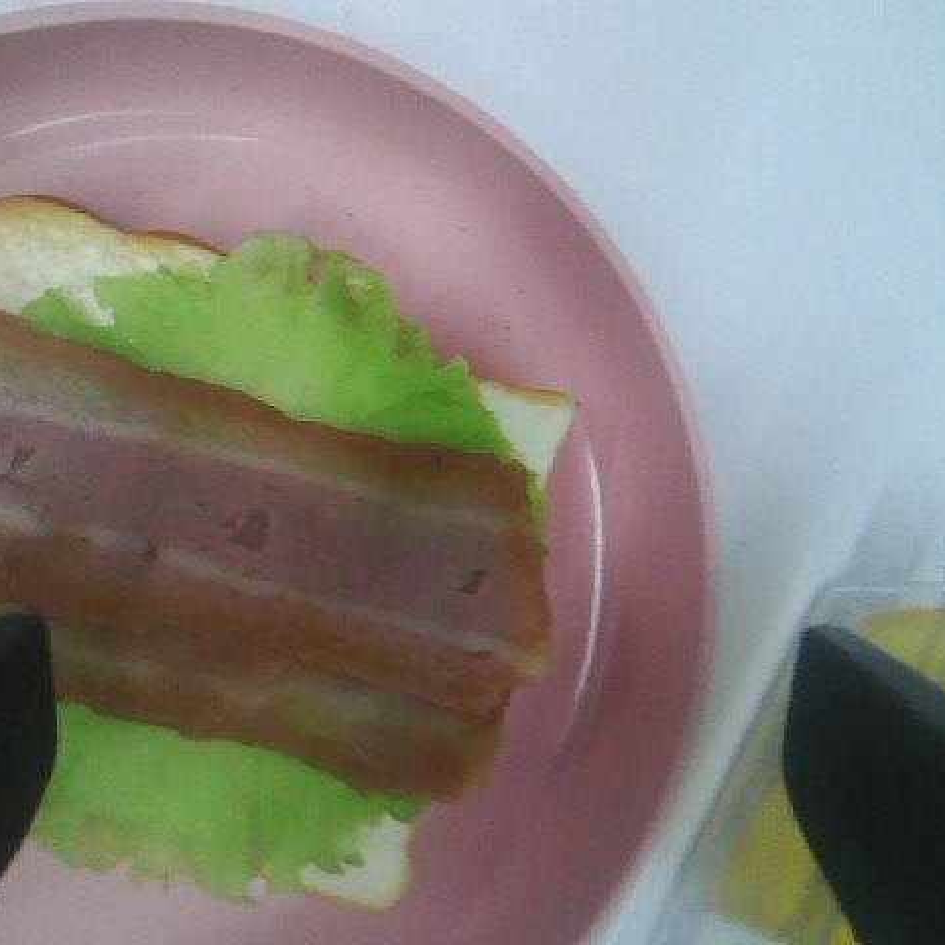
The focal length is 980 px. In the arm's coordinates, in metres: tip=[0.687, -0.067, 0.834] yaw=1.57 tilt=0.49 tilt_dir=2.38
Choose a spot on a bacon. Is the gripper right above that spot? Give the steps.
Bacon: pixel (270, 569)
Spot straight below the gripper: (303, 601)
Offset right in the picture ≈ -0.006 m
Offset up in the picture ≈ 0.006 m
Picture right, in the arm's axes = (cos(yaw), sin(yaw)) = (cos(1.57), sin(1.57)) = (0.001, 1.000)
Picture up, in the arm's axes = (-sin(yaw), cos(yaw)) = (-1.000, 0.001)
Move = offset right · picture right + offset up · picture up = -0.006 · (0.001, 1.000) + 0.006 · (-1.000, 0.001) = (-0.006, -0.006) m
Goal = tip + move = (0.687, -0.067) + (-0.006, -0.006) = (0.681, -0.073) m
Distance to move = √((-0.006)² + (-0.006)²) = 0.008 m
Lined up (within 0.02 m)? 0.008 < 0.02, so yes
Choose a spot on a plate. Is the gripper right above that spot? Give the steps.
Plate: pixel (209, 123)
Spot straight below the gripper: (303, 601)
Offset right in the picture ≈ -0.013 m
Offset up in the picture ≈ 0.092 m
Picture right, in the arm's axes = (cos(yaw), sin(yaw)) = (cos(1.57), sin(1.57)) = (0.001, 1.000)
Picture up, in the arm's axes = (-sin(yaw), cos(yaw)) = (-1.000, 0.001)
Move = offset right · picture right + offset up · picture up = -0.013 · (0.001, 1.000) + 0.092 · (-1.000, 0.001) = (-0.092, -0.013) m
Goal = tip + move = (0.687, -0.067) + (-0.092, -0.013) = (0.595, -0.080) m
Distance to move = √((-0.092)² + (-0.013)²) = 0.093 m
Lined up (within 0.02 m)? 0.093 ≥ 0.02, so no
